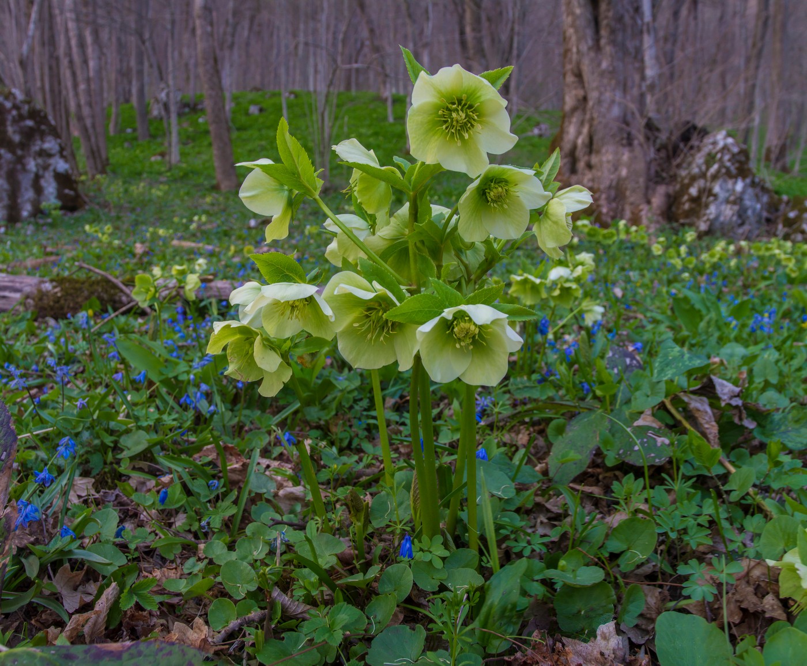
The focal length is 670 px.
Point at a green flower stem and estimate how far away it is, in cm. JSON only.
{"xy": [470, 463], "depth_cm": 44.8}
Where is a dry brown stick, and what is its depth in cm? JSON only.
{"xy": [262, 615], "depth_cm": 45.8}
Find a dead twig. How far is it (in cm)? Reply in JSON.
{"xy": [113, 282], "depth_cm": 111.1}
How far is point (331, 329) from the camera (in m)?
0.400
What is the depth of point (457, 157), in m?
0.394
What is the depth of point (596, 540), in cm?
50.9
